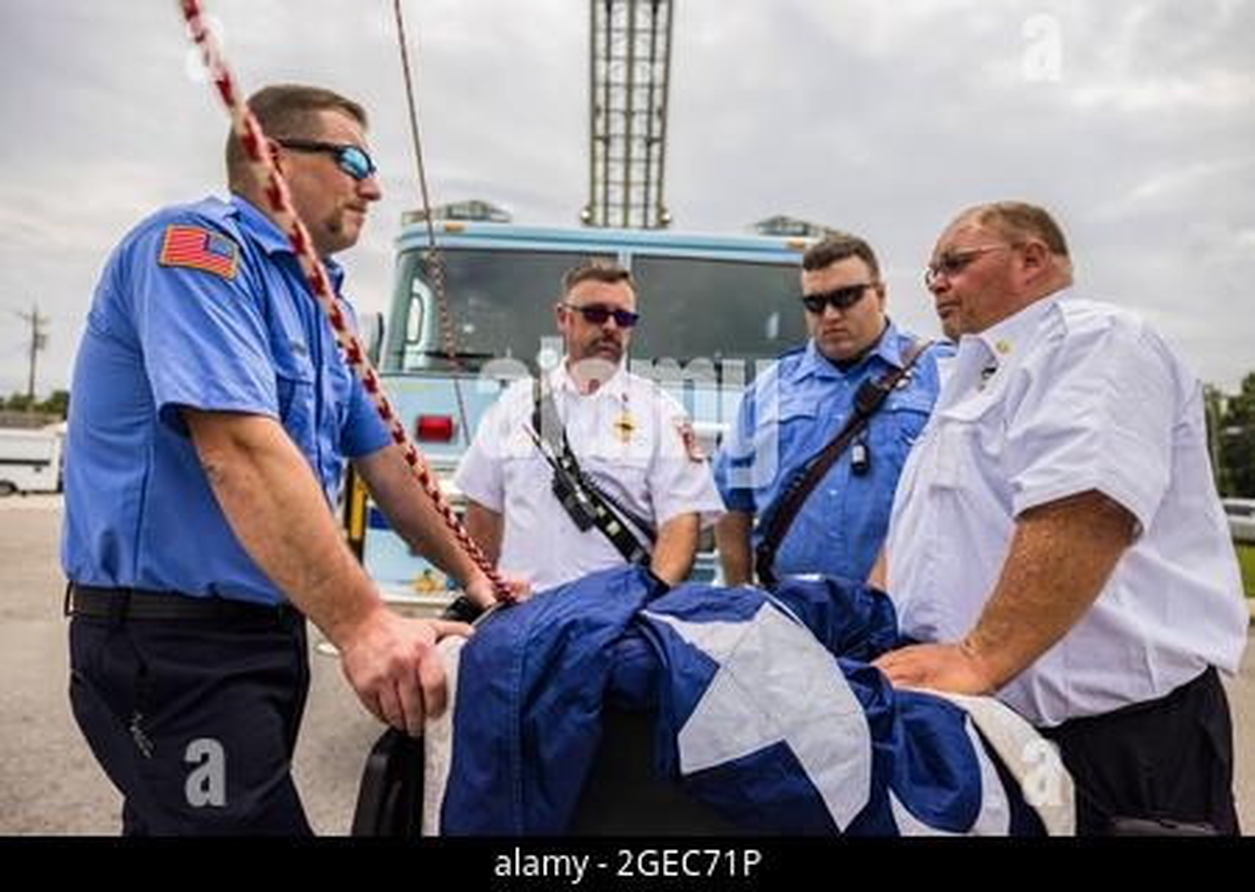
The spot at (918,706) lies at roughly 5 feet from the camera.
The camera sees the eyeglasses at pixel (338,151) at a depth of 6 feet.
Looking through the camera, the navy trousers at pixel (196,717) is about 6 feet away.
